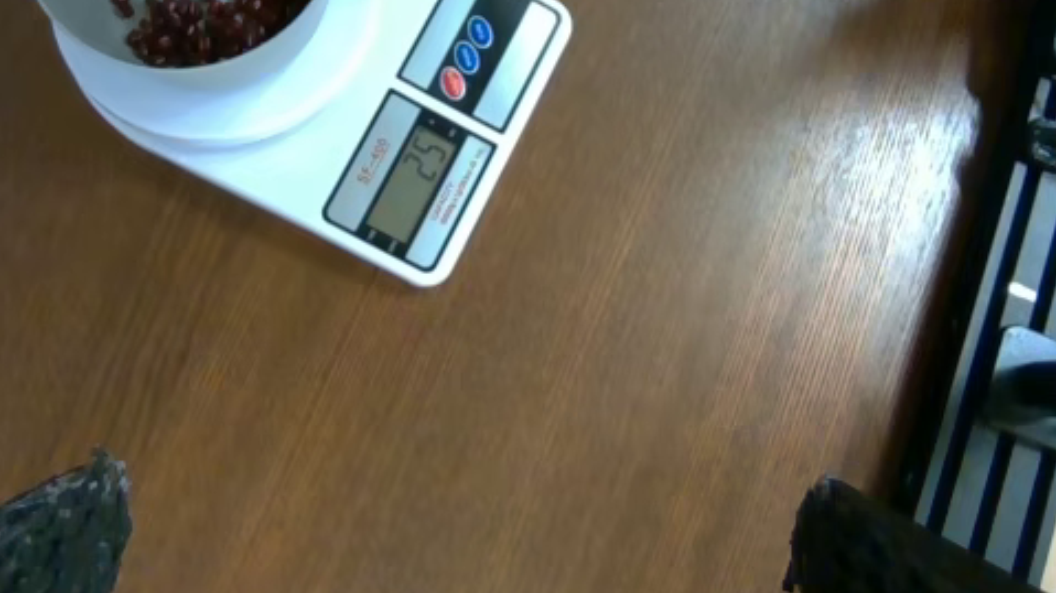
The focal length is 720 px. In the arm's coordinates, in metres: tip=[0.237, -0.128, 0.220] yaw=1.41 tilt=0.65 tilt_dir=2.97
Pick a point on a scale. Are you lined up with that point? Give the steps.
Scale: at (367, 148)
Spot straight below the gripper: (466, 431)
Error right in the picture ≈ -0.045 m
Error up in the picture ≈ 0.124 m
Picture right, in the arm's axes = (cos(yaw), sin(yaw)) = (cos(1.41), sin(1.41)) = (0.160, 0.987)
Picture up, in the arm's axes = (-sin(yaw), cos(yaw)) = (-0.987, 0.160)
Move = error right * picture right + error up * picture up = -0.045 * (0.160, 0.987) + 0.124 * (-0.987, 0.160) = (-0.130, -0.025) m
Goal = tip + move = (0.237, -0.128) + (-0.130, -0.025) = (0.107, -0.153) m
Length of the move = sqrt((-0.130)^2 + (-0.025)^2) = 0.132 m
Lined up (within 0.02 m)? 0.132 >= 0.02, so no
